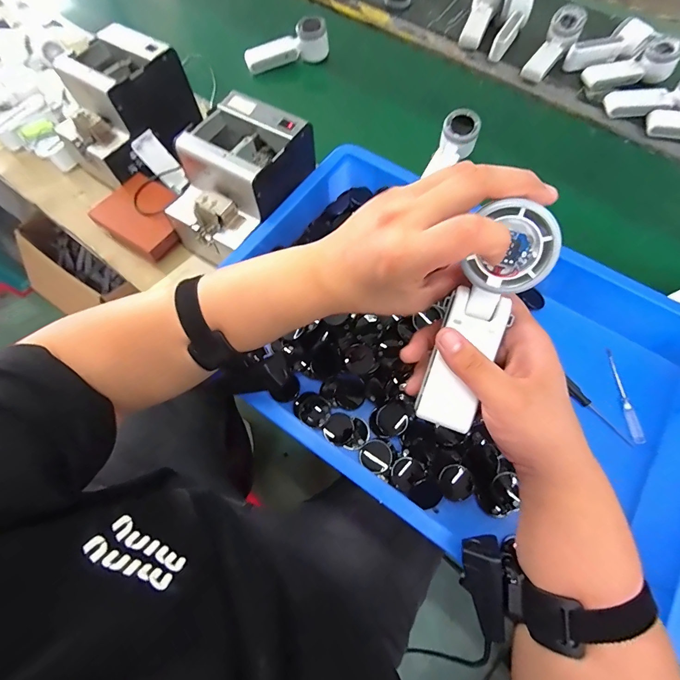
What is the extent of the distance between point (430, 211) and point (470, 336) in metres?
0.09

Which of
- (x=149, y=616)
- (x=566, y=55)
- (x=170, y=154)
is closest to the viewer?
(x=149, y=616)

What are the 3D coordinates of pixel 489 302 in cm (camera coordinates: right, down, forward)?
(10.8, -2.7, 26.7)

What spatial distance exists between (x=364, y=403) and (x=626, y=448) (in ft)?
1.02

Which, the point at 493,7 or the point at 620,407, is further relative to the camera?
the point at 493,7

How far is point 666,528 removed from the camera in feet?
1.20

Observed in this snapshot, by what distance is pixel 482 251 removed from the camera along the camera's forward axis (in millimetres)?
212

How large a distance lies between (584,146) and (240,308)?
0.77 meters

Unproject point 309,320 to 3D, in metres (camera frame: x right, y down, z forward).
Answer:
(-0.026, -0.017, 0.314)

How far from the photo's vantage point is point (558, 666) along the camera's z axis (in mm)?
259

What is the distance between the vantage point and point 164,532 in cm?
30.2

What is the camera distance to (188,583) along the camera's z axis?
0.884 ft

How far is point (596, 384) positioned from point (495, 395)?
1.054 feet

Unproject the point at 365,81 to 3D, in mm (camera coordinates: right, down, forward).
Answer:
(54, -556, 796)

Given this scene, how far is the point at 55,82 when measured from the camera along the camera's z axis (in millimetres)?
657

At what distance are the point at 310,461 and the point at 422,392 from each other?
94.0cm

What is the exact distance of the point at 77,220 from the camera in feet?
2.00

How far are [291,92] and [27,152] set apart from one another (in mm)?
512

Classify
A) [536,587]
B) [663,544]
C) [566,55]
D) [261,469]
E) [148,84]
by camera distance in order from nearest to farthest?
[536,587] < [663,544] < [148,84] < [566,55] < [261,469]

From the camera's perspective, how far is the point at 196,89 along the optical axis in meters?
0.78

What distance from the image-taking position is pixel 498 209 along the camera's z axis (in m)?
0.23

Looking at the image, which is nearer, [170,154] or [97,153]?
[97,153]

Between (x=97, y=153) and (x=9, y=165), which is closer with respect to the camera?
(x=97, y=153)
